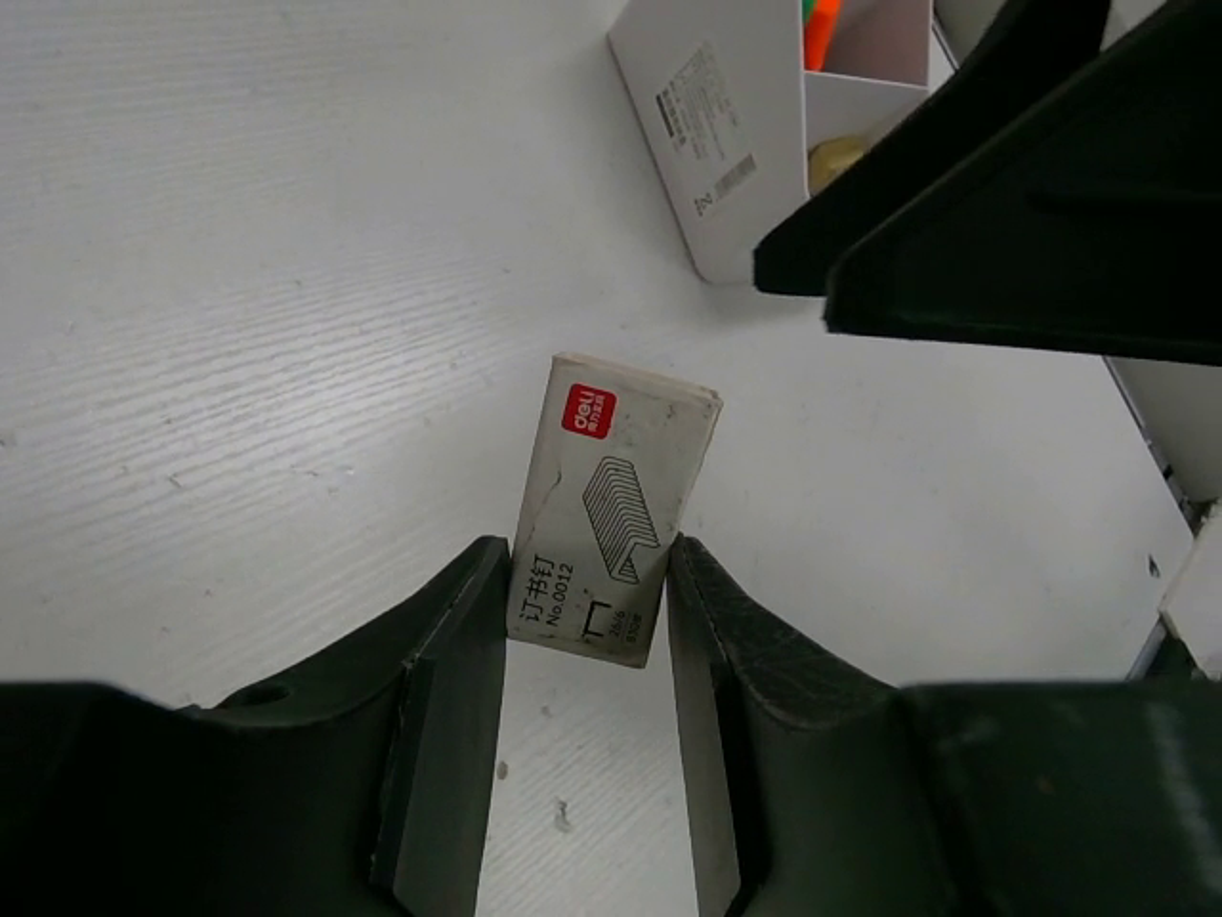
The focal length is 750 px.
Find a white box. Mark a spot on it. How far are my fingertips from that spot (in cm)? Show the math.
Where the fingertips would meet: at (587, 550), depth ≈ 14.9 cm
White box: at (625, 434), depth ≈ 13.2 cm
Forward = object depth − fingertip depth = 13.2 − 14.9 = -1.7 cm
Right of the fingertips ≈ 0.7 cm
Down from the fingertips ≈ -2.2 cm
Distance = √(forward² + right² + down²) = √((-1.7)² + 0.7² + (-2.2)²) = 2.9 cm
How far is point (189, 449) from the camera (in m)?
0.222
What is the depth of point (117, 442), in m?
0.213
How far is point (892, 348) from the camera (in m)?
0.431
